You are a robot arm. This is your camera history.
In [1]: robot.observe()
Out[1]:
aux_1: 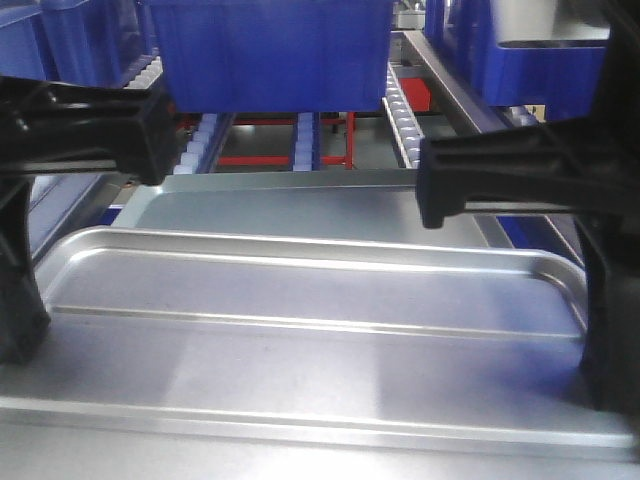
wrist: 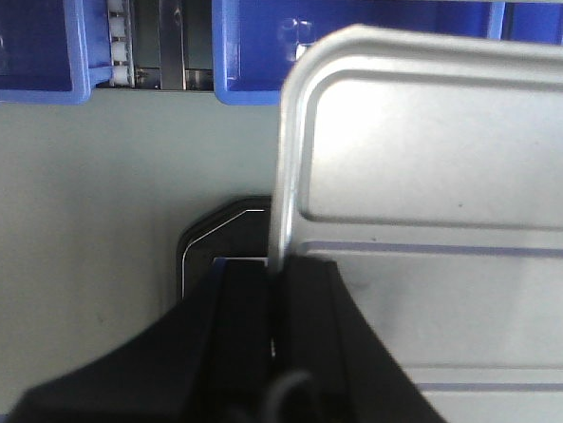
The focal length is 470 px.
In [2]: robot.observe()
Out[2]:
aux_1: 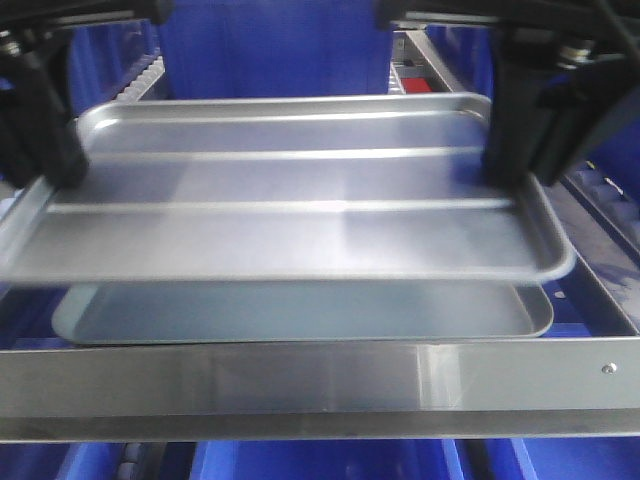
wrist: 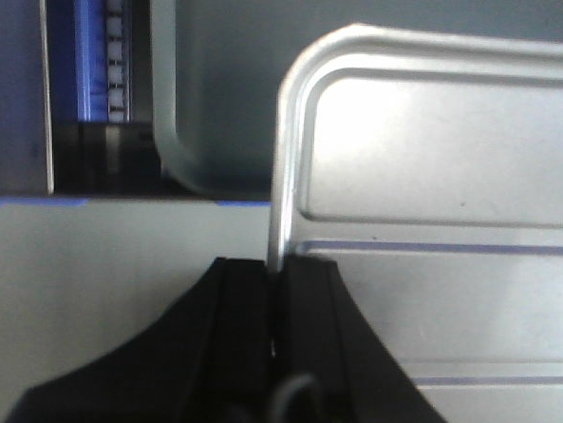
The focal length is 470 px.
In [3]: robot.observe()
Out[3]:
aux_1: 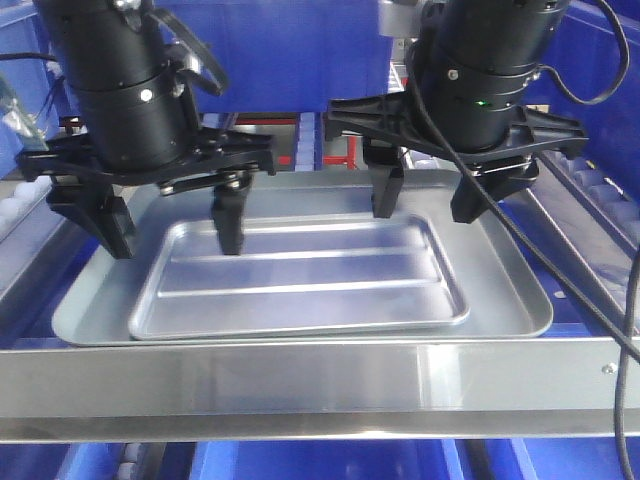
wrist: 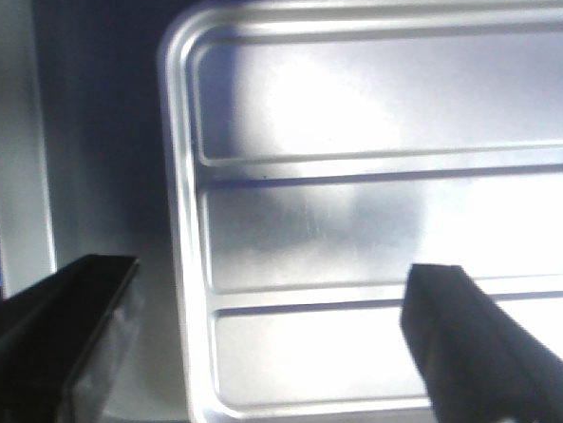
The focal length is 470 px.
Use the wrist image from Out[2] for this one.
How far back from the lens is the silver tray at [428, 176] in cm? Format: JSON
{"value_cm": 12.9}

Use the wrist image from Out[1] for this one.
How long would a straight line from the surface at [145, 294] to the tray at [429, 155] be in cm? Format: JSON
{"value_cm": 98.7}

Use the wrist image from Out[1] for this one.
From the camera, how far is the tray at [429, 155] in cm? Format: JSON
{"value_cm": 13.7}

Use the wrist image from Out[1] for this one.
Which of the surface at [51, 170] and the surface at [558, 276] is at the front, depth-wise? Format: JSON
{"value": "surface at [558, 276]"}

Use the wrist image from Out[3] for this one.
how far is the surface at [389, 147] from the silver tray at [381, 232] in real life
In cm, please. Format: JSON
{"value_cm": 2.9}

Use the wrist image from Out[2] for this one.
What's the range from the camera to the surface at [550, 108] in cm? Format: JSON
{"value_cm": 12.9}

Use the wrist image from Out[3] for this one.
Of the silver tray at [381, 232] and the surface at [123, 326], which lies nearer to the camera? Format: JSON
{"value": "surface at [123, 326]"}

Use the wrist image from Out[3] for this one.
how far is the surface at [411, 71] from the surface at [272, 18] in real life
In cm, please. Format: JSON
{"value_cm": 4.7}

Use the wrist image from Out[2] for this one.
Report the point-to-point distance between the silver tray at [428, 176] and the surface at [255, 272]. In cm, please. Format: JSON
{"value_cm": 5.6}

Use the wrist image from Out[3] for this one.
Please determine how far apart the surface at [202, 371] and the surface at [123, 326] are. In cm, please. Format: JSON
{"value_cm": 7.2}

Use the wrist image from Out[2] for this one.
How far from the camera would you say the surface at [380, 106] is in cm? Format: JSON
{"value_cm": 12.2}

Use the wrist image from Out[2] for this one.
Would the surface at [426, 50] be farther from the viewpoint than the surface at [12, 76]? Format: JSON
{"value": false}

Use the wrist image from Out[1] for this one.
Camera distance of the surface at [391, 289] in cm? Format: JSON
{"value_cm": 15.2}

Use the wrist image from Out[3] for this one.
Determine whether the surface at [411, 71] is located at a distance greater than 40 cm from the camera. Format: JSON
{"value": false}

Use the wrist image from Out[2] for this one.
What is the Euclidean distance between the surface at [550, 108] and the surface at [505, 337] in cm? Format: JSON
{"value_cm": 7.0}

